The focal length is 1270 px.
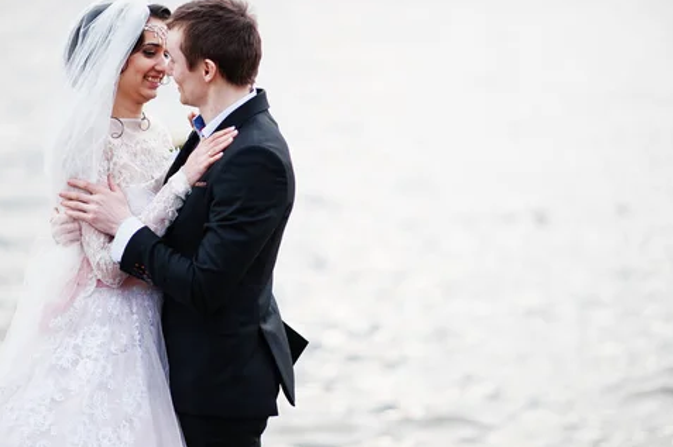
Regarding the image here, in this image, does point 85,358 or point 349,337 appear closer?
point 85,358

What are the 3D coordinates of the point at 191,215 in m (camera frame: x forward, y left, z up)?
(3.52, 0.40, 0.02)

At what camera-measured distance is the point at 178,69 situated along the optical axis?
3484mm

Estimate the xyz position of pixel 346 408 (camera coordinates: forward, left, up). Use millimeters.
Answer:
(7087, -55, -1033)

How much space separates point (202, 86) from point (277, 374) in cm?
86

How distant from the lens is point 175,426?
3588 millimetres

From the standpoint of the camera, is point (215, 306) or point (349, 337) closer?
point (215, 306)

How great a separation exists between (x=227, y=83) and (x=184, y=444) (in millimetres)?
1031

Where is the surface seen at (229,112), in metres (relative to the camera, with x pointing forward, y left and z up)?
(3.53, 0.30, 0.31)

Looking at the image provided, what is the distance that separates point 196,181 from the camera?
3486mm

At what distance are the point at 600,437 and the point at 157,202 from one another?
391 cm

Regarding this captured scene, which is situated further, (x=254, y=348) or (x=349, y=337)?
(x=349, y=337)

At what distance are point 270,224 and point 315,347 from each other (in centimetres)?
479

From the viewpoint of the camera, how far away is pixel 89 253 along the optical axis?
11.8 feet

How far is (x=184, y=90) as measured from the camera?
3.53 metres

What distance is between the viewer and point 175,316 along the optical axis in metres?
3.63

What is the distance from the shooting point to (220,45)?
3.42 meters

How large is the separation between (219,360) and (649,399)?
4.43m

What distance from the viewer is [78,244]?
12.0ft

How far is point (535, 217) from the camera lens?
12.9m

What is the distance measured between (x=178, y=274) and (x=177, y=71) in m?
0.57
